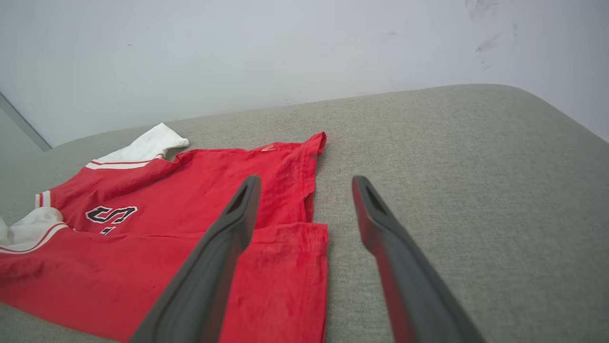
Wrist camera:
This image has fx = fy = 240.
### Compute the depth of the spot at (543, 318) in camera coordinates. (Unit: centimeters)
About 13.9 cm

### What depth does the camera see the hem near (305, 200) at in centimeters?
About 23.5 cm

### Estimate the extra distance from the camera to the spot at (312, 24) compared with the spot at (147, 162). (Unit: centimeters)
About 17.3 cm

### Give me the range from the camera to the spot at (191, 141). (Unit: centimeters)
About 39.5 cm

